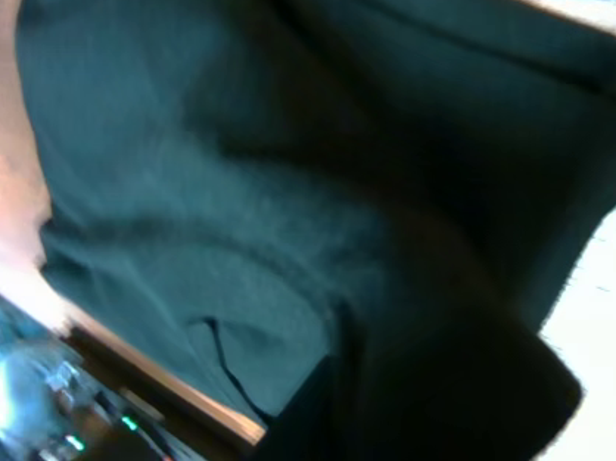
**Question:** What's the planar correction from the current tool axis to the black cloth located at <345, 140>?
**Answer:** The in-plane displacement from the gripper axis to the black cloth located at <345, 140> amounts to 7 mm left and 34 mm up.

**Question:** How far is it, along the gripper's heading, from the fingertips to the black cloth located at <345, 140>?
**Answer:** In the pointing direction, the distance still to close between the jaws and the black cloth located at <345, 140> is 50 mm.

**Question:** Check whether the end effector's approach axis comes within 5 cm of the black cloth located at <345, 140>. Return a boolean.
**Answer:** True

